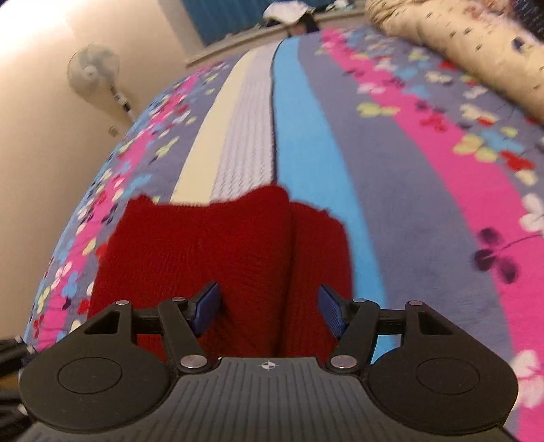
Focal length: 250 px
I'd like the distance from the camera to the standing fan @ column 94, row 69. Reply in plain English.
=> That's 1.248 m.
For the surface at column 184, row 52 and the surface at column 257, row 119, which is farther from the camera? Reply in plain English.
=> The surface at column 184, row 52 sits farther back.
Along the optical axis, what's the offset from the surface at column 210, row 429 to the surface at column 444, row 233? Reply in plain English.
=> Roughly 0.190 m farther from the camera.
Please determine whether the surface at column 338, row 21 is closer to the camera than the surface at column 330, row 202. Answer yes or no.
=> No.
